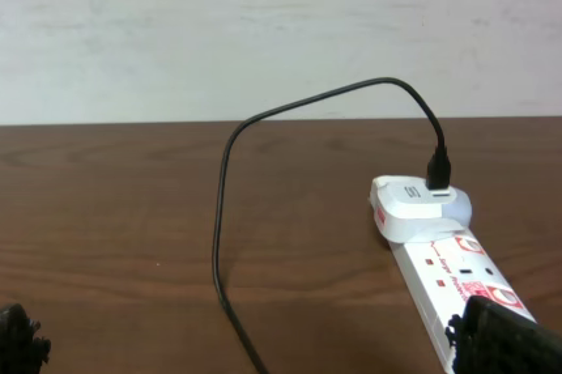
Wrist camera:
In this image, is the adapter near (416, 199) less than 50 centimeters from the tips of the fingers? Yes.
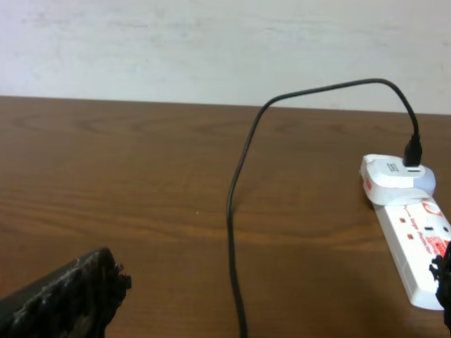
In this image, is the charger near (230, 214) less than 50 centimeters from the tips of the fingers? Yes.
